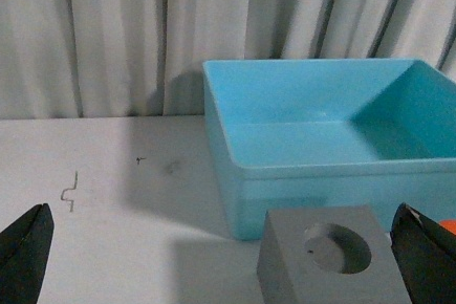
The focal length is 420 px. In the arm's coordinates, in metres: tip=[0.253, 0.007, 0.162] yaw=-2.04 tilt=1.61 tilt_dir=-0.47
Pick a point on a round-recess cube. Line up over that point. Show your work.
Round-recess cube: at (333, 295)
Spot straight below the gripper: below the picture
Offset right in the picture ~ 0.106 m
Offset up in the picture ~ 0.116 m
Picture right, in the arm's axes = (cos(yaw), sin(yaw)) = (cos(-2.04), sin(-2.04)) = (-0.452, -0.892)
Picture up, in the arm's axes = (-sin(yaw), cos(yaw)) = (0.892, -0.452)
Move = offset right * picture right + offset up * picture up = 0.106 * (-0.452, -0.892) + 0.116 * (0.892, -0.452) = (0.056, -0.147) m
New position = tip + move = (0.253, 0.007) + (0.056, -0.147) = (0.309, -0.140) m
Length of the move = sqrt(0.056**2 + (-0.147)**2) = 0.157 m
Lined up already (within 0.02 m)? 0.157 >= 0.02, so no
